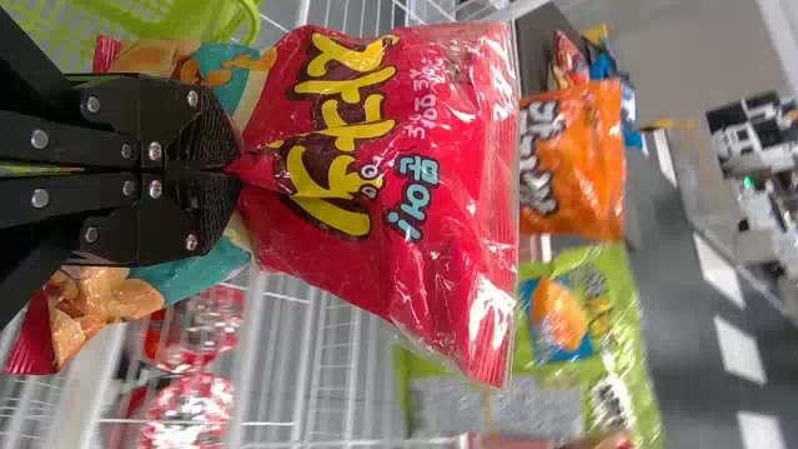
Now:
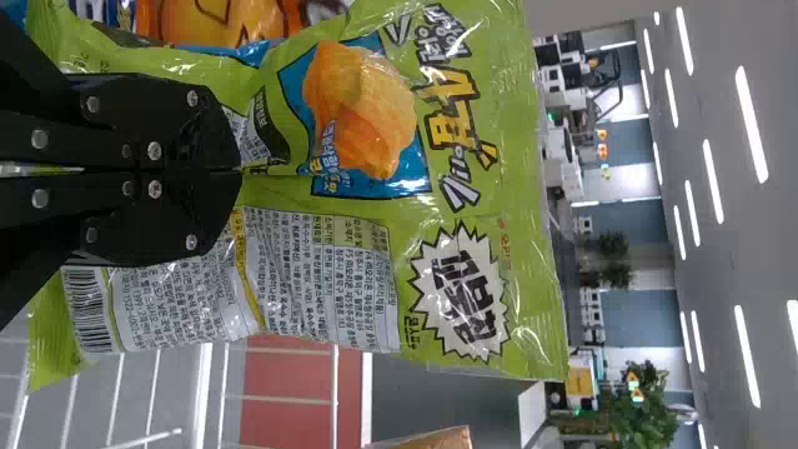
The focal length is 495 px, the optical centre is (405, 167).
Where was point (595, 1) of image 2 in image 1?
[765, 68]
